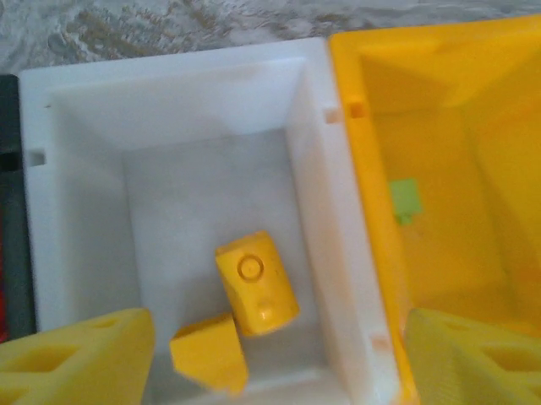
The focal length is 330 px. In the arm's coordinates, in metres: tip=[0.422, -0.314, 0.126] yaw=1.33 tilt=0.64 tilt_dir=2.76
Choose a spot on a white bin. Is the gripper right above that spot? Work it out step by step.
White bin: pixel (169, 110)
Going straight down, the gripper lands at: (264, 301)
Offset right in the picture ~ -0.046 m
Offset up in the picture ~ 0.088 m
Picture right, in the arm's axes = (cos(yaw), sin(yaw)) = (cos(1.33), sin(1.33)) = (0.238, 0.971)
Picture up, in the arm's axes = (-sin(yaw), cos(yaw)) = (-0.971, 0.238)
Move = offset right * picture right + offset up * picture up = -0.046 * (0.238, 0.971) + 0.088 * (-0.971, 0.238) = (-0.096, -0.024) m
New position = tip + move = (0.422, -0.314) + (-0.096, -0.024) = (0.326, -0.338) m
Length of the move = sqrt((-0.096)**2 + (-0.024)**2) = 0.099 m
Lined up (within 0.02 m)? 0.099 >= 0.02, so no
